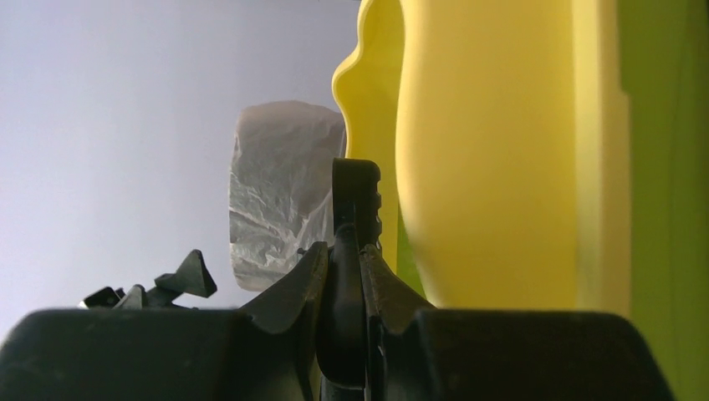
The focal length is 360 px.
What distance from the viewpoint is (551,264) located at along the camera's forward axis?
12.6cm

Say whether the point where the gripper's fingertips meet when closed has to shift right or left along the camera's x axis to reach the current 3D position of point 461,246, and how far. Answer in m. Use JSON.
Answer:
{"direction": "right", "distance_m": 0.043}

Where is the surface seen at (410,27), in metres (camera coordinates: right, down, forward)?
(0.024, -0.070, 0.142)

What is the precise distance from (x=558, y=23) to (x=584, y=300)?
0.327 ft

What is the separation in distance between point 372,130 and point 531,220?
0.258 meters

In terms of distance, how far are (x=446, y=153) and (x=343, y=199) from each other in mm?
73

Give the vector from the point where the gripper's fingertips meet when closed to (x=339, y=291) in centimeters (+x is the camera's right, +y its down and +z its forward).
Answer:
(0.0, 0.8, -4.3)

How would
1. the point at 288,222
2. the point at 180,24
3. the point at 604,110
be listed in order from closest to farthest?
the point at 604,110 → the point at 288,222 → the point at 180,24

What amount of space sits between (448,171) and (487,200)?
17 millimetres

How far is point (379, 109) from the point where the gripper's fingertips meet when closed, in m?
0.252

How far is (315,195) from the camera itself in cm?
36.9

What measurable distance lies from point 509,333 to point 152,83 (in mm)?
925

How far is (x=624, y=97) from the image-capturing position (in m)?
0.117

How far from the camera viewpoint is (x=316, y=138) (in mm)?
401

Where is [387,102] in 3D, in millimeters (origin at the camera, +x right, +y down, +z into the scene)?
(39, -106, 374)

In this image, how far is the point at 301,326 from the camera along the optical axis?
67mm

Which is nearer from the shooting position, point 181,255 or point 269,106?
point 269,106

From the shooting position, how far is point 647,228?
12.3cm

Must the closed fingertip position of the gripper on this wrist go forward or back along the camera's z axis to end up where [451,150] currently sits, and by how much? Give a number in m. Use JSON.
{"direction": "back", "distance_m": 0.018}

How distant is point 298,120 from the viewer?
1.381 ft

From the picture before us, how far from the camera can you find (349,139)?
360mm

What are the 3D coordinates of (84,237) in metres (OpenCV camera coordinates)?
(-0.612, 0.075, 0.825)

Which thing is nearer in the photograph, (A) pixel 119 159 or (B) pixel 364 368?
(B) pixel 364 368

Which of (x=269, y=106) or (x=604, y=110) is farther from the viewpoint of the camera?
(x=269, y=106)

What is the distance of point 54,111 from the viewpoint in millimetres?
778

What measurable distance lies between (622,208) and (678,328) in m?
0.059

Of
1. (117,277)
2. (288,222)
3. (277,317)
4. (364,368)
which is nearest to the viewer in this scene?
(277,317)
